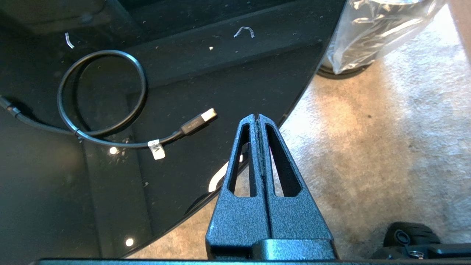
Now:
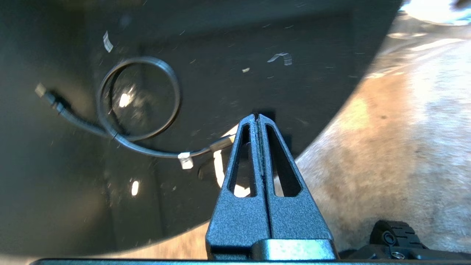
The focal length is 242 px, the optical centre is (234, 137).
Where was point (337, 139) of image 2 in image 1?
[328, 144]
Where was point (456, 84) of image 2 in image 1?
[430, 76]
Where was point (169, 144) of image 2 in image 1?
[138, 134]
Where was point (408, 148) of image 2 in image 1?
[401, 143]
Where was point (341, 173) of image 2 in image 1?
[338, 179]
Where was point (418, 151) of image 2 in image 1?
[411, 145]
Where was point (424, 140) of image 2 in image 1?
[414, 134]
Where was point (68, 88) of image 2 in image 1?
[28, 91]
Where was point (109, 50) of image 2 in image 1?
[71, 47]
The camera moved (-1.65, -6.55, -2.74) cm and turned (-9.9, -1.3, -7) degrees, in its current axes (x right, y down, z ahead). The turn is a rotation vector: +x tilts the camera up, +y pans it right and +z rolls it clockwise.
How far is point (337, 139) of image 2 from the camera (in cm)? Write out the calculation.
Match in image 1: (328, 144)
Lens distortion: small
With the camera's turn undone = (328, 144) rotated by (9.9, 1.3, 7) degrees = (336, 114)
Disparity in y = 114 - 139 = -25 px
Pixels from centre = 114 - 137 = -23 px
Depth = (focal length * move down - pixels from centre * move ahead) / disparity = (242 * (-6.55) - (-23) * (-2.74)) / (-25) = (-1585.1 - 63.02) / (-25) = -1648.12 / (-25) = 65.9 cm
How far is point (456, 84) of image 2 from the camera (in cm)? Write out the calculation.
Match in image 1: (430, 76)
Lens distortion: small
With the camera's turn undone = (430, 76) rotated by (9.9, 1.3, 7) degrees = (459, 55)
Disparity in y = 55 - 84 = -29 px
Pixels from centre = 55 - 137 = -82 px
Depth = (focal length * move down - pixels from centre * move ahead) / disparity = (242 * (-6.55) - (-82) * (-2.74)) / (-29) = (-1585.1 - 224.68) / (-29) = -1809.78 / (-29) = 62.4 cm
